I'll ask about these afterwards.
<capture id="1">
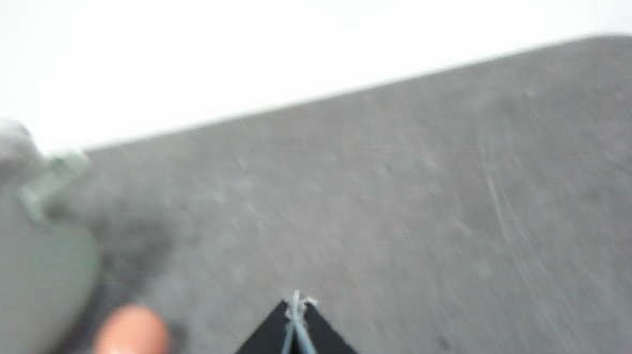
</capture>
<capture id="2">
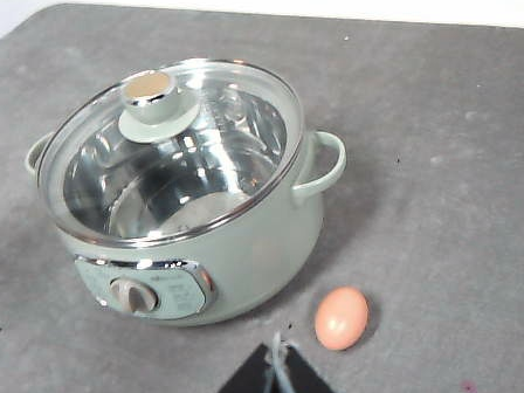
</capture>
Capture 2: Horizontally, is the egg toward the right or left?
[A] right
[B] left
[A] right
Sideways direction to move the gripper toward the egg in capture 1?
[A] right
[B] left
[B] left
